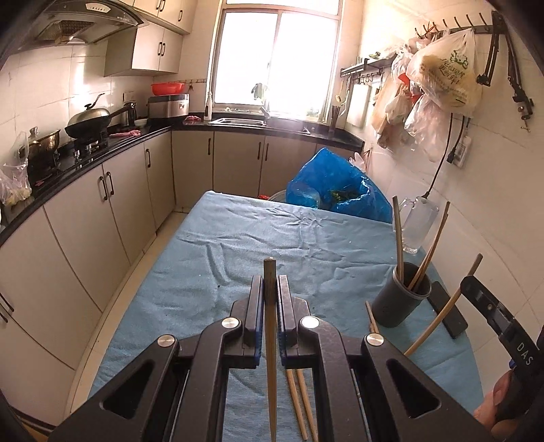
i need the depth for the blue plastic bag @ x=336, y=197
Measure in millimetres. Depth: 889 mm.
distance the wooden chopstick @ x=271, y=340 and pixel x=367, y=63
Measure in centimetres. Looks like 153 cm.
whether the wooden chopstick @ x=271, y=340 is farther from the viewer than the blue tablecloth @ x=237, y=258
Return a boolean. False
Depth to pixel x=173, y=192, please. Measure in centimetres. 165 cm from the camera.
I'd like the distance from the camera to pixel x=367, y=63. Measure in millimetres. I'd say 929 mm.
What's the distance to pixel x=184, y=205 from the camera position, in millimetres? Pixel x=184, y=205 sits about 1731 mm away.
